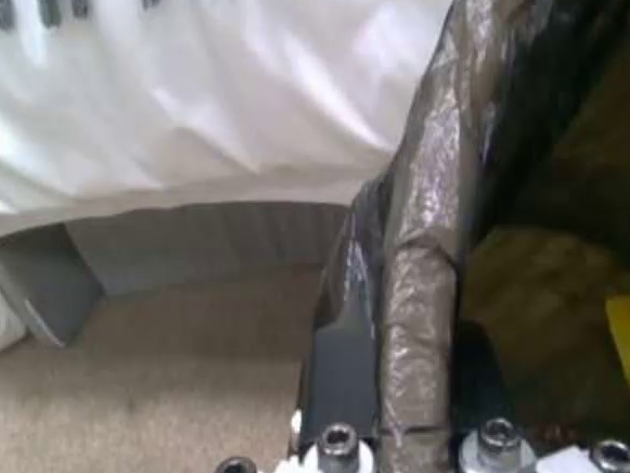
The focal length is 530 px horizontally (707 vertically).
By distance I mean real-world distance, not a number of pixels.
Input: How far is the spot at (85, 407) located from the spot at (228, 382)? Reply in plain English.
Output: Taking depth into account, the spot at (85, 407) and the spot at (228, 382) are 8.0 inches apart.
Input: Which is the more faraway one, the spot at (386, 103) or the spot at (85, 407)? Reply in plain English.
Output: Of the spot at (386, 103) and the spot at (85, 407), the more distant from the viewpoint is the spot at (85, 407).
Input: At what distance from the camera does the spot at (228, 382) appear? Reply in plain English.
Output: The distance from the camera to the spot at (228, 382) comes out to 27.3 inches.
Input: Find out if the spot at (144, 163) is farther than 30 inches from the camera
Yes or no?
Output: No
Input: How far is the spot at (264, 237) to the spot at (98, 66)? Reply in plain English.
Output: distance from the spot at (264, 237) to the spot at (98, 66) is roughly 13.4 inches
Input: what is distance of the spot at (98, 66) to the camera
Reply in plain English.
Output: The camera is separated from the spot at (98, 66) by 17.3 inches.
